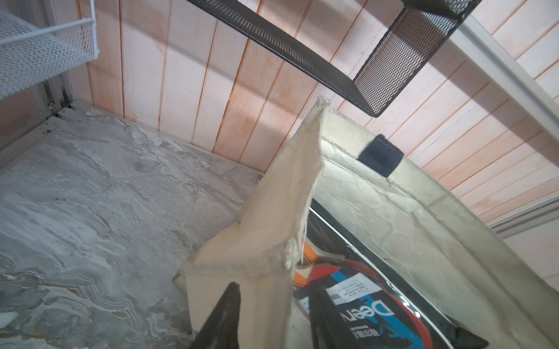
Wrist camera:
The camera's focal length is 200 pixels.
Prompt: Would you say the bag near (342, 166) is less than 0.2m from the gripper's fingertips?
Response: yes

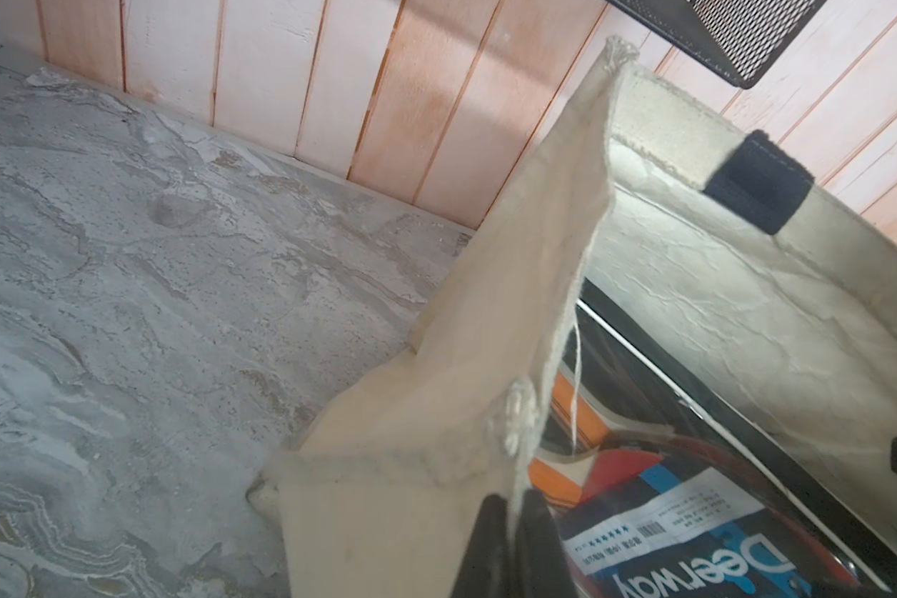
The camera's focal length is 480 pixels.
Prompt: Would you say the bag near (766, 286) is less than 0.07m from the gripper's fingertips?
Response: no

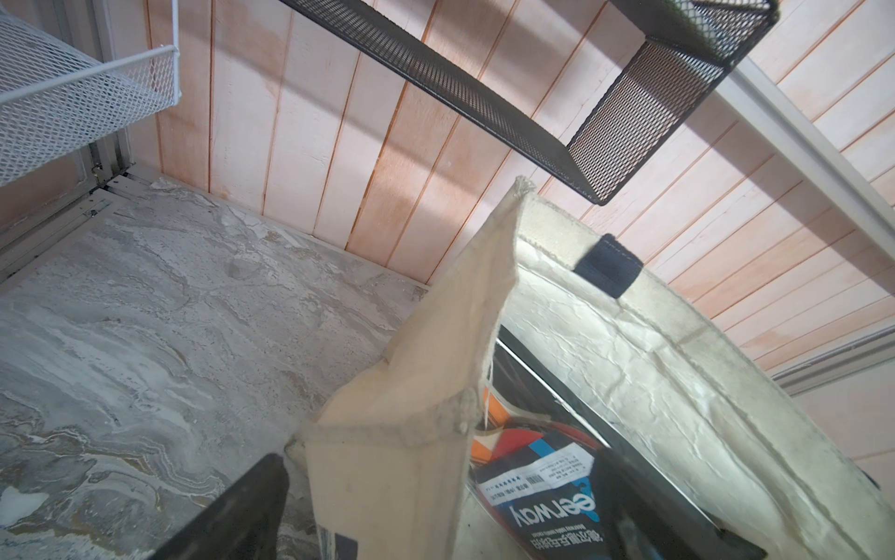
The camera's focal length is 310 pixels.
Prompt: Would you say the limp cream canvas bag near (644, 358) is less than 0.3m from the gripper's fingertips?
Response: yes

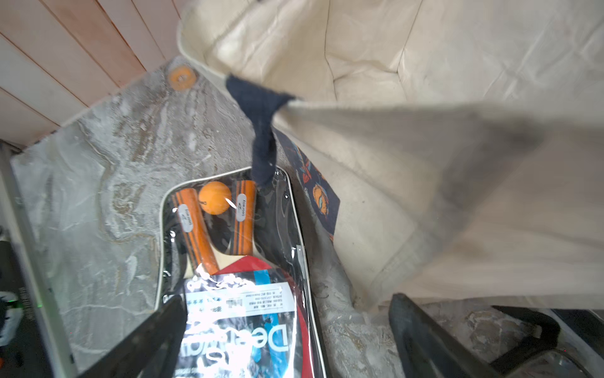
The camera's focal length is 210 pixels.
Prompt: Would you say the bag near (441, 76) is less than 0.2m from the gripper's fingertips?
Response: no

